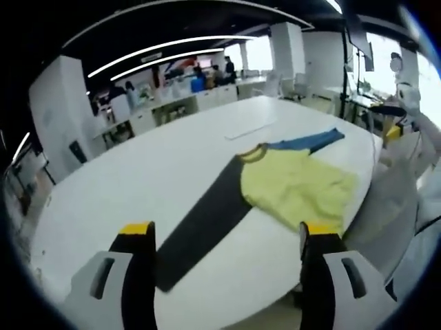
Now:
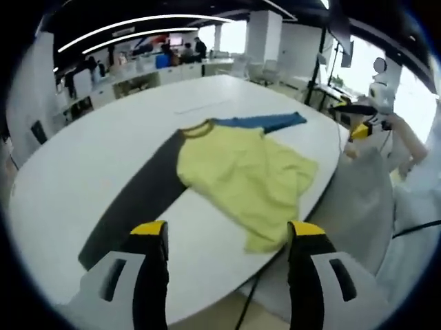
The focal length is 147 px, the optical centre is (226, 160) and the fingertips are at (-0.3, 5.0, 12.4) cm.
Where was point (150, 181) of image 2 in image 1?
[218, 203]
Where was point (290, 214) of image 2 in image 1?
[337, 223]
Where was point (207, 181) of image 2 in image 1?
[270, 201]
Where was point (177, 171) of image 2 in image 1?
[242, 193]
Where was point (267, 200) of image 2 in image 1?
[318, 213]
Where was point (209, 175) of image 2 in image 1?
[270, 195]
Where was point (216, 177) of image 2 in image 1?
[276, 196]
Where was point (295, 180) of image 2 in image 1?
[339, 194]
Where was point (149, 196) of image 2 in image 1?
[219, 216]
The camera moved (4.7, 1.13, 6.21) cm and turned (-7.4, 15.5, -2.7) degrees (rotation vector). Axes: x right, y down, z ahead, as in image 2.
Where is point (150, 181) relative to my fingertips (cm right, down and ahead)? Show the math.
In image 1: (218, 203)
Lens distortion: too large to triangulate
Depth by eye ≈ 30.4 cm
Right of the camera ≈ -17.5 cm
Down from the camera ≈ 4.8 cm
Offset = (right, down, depth) − fingertips = (-17.5, 4.8, 30.4) − (-0.3, 5.0, 12.4) = (-17.2, -0.2, 18.0) cm
Between the fingers? no
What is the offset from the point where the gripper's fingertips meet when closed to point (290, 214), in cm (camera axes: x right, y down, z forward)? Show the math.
In image 1: (337, 223)
Lens distortion: too large to triangulate
Depth by eye ≈ 26.1 cm
Right of the camera ≈ 12.9 cm
Down from the camera ≈ 10.7 cm
Offset = (right, down, depth) − fingertips = (12.9, 10.7, 26.1) − (-0.3, 5.0, 12.4) = (13.2, 5.7, 13.7) cm
Between the fingers? no
